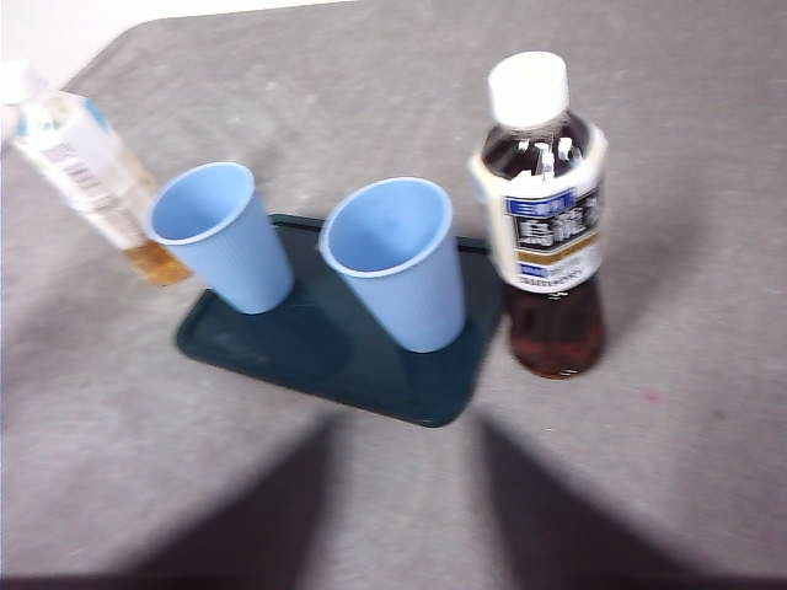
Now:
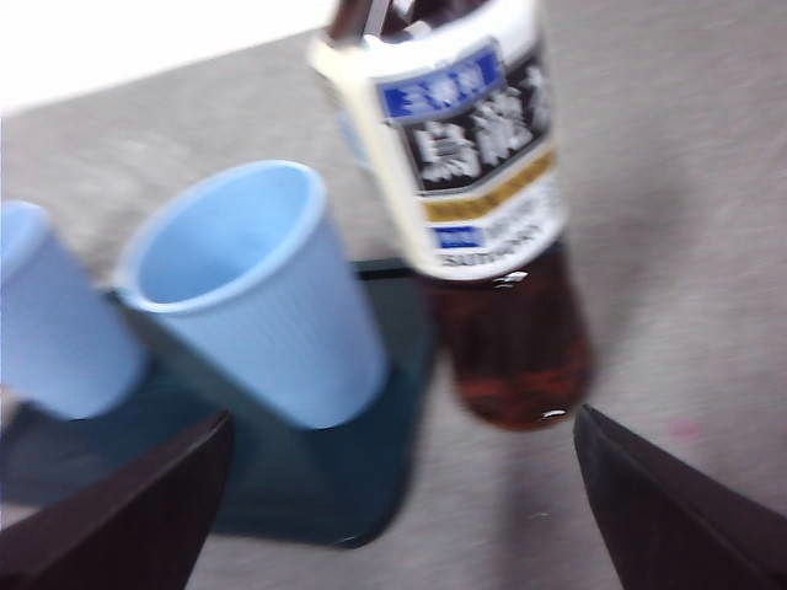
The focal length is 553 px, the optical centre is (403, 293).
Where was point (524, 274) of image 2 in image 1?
[566, 294]
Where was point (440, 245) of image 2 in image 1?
[521, 272]
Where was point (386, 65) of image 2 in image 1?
[514, 192]
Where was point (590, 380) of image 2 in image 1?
[599, 354]
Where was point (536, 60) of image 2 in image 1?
[596, 191]
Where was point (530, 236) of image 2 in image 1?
[574, 275]
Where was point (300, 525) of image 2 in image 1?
[399, 408]
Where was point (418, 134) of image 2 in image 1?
[523, 223]
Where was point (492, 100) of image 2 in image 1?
[565, 213]
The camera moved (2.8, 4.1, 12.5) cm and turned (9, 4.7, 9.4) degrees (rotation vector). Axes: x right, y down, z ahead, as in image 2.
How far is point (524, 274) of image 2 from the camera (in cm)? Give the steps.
In image 1: (566, 294)
Lens distortion: small
Without the rotation = (566, 294) rotated by (-9, -4.7, -9.4) degrees = (524, 357)
Shift in y = 357 - 274 = 83 px
Pixels from centre = 357 - 293 = 64 px
Depth = (focal length * move down - pixels from centre * move ahead) / shift = (553 * 4.1 - 64 * 12.5) / 83 = (2267.3 - 800) / 83 = 1467.3 / 83 = 17.7 cm
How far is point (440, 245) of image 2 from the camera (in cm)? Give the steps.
In image 1: (521, 272)
Lens distortion: small
Without the rotation = (521, 272) rotated by (-9, -4.7, -9.4) degrees = (477, 343)
Shift in y = 343 - 245 = 98 px
Pixels from centre = 343 - 293 = 50 px
Depth = (focal length * move down - pixels from centre * move ahead) / shift = (553 * 4.1 - 50 * 12.5) / 98 = (2267.3 - 625) / 98 = 1642.3 / 98 = 16.8 cm
